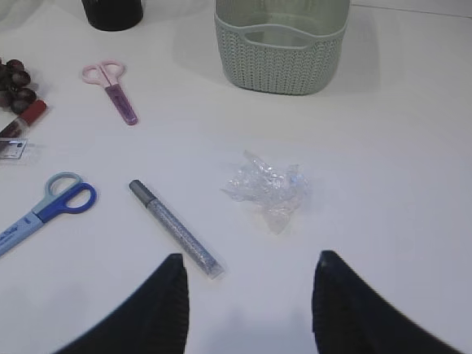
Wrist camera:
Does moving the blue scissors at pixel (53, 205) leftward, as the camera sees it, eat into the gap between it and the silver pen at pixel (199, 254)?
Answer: No
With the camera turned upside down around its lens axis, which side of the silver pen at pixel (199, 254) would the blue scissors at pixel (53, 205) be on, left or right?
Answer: Right
